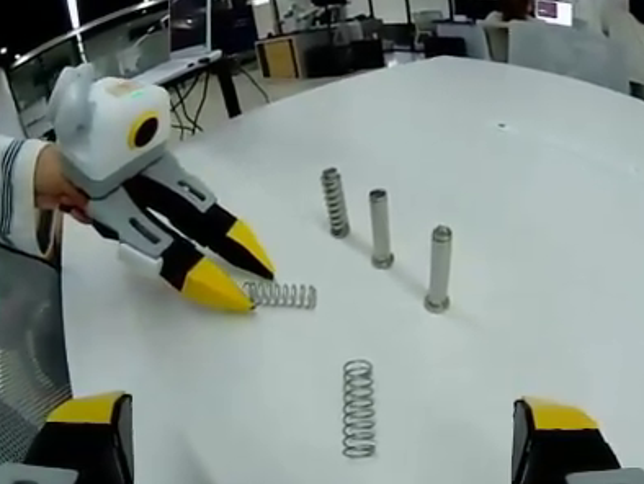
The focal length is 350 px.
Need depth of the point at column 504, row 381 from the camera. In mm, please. ~161mm
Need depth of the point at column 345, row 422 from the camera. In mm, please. ~162mm
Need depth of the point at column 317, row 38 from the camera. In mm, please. ~4328mm
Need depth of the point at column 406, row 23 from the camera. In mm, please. ~4440mm
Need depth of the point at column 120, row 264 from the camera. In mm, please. ~319mm
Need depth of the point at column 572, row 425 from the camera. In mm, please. ~70mm
